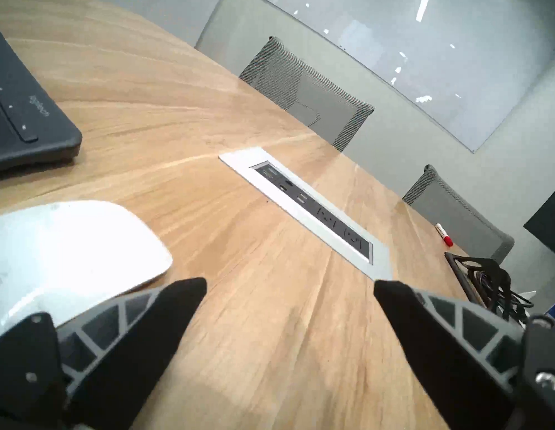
### Tell me by how much the surface at [499, 295] is farther from the camera than the surface at [432, 391]. Use cm. Round it.
41 cm

### What is the distance between the camera and the surface at [42, 277]? Use cm. Round it.
9 cm

### Let me know the depth of the surface at [50, 366]. Use cm. Round it.
5 cm

